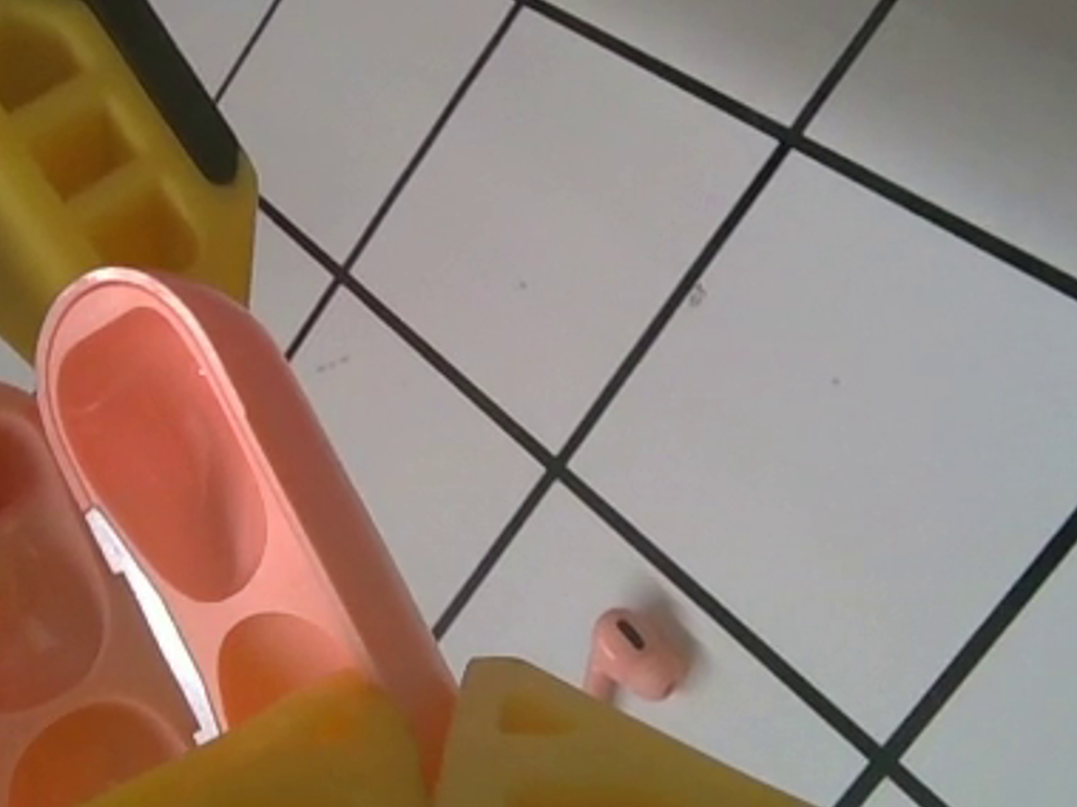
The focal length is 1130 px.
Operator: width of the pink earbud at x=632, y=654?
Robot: 2.1 cm, roughly.
